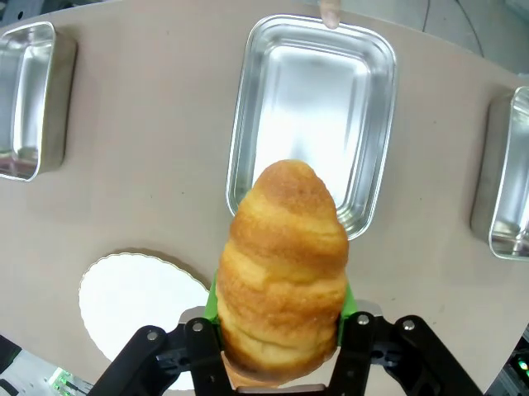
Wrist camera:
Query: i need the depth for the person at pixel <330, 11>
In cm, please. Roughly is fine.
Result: about 20 centimeters
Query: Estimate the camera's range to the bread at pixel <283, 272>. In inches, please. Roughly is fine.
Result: about 4 inches
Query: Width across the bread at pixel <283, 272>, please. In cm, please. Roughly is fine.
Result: about 5 centimeters
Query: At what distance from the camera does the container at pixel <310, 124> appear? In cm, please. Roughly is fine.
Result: about 28 centimeters
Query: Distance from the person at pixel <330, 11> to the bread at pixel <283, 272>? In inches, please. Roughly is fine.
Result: about 8 inches
